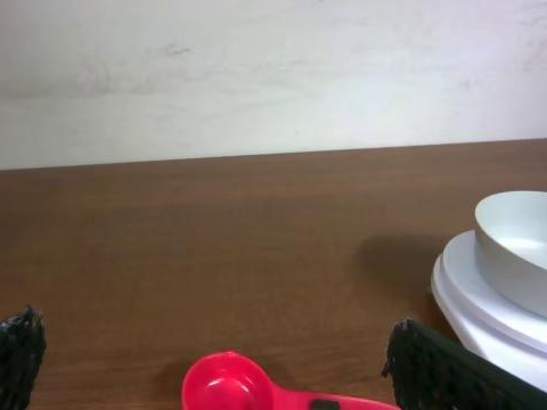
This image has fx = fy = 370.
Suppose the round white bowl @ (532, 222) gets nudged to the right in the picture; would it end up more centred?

No

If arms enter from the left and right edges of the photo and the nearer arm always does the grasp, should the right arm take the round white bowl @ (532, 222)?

Yes

